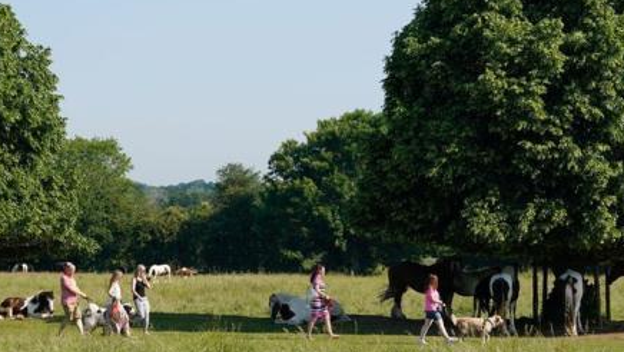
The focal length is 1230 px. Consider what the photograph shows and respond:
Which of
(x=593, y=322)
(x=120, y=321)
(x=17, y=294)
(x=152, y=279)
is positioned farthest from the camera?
(x=152, y=279)

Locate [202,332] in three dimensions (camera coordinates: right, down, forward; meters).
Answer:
(-2.72, 3.89, 30.39)

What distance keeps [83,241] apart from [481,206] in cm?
1520

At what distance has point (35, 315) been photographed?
123 feet

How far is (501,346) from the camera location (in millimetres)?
20982

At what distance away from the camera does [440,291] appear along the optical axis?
120 feet

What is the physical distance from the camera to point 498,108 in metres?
30.7

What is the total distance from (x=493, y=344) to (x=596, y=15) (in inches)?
501

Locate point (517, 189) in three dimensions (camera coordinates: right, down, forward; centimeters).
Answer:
(521, 34, 3149)

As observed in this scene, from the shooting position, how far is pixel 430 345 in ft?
81.6

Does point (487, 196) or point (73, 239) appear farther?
point (73, 239)

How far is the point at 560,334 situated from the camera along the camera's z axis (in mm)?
33130

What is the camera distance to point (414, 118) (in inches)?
1279

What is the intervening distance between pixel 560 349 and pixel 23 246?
22048 mm

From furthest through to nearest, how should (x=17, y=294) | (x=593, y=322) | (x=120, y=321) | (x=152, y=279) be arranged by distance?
(x=152, y=279), (x=17, y=294), (x=593, y=322), (x=120, y=321)

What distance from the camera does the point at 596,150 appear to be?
30634 millimetres

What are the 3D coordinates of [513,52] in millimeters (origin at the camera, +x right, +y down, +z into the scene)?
(4991, -3079, 30734)

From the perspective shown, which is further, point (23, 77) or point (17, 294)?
point (17, 294)

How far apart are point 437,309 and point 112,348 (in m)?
7.82

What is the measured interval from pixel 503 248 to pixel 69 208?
47.9 ft

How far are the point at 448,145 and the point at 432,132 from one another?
66cm

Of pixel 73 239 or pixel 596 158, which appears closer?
pixel 596 158

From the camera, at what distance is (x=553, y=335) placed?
31933mm
